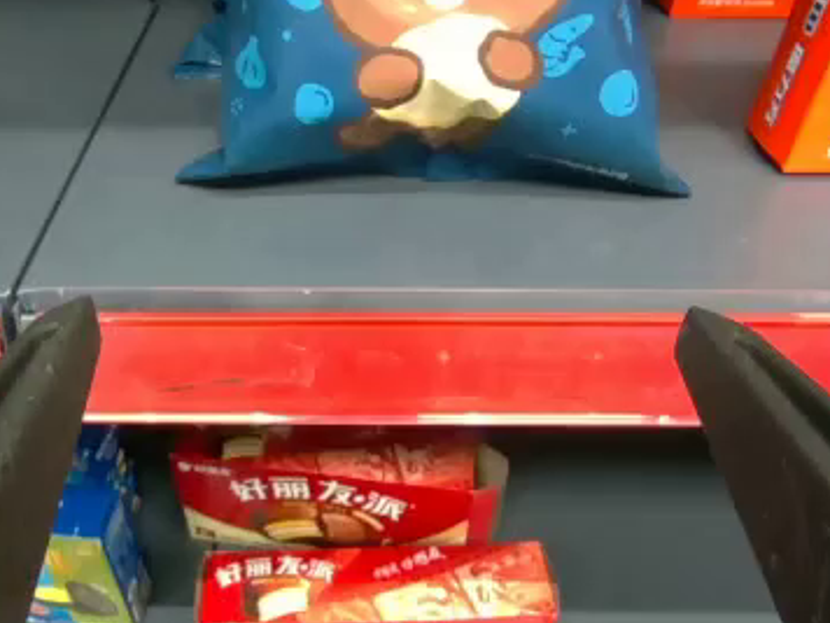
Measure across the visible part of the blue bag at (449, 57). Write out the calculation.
True size ≈ 15.5 cm
Edges: (223, 52), (649, 63)
Size in pixels = √((649 − 223)² + (63 − 52)²) = 426 px
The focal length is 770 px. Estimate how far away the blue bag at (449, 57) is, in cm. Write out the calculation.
Depth = focal length × true size / size in pixels = 770 × 15.5 / 426 = 28.0 cm
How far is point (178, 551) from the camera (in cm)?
63.8
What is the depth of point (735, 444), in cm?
10.6
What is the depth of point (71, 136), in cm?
34.9
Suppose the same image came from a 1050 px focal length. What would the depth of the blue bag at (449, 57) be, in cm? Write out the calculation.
Depth = focal length × true size / size in pixels = 1050 × 15.5 / 426 = 38.2 cm
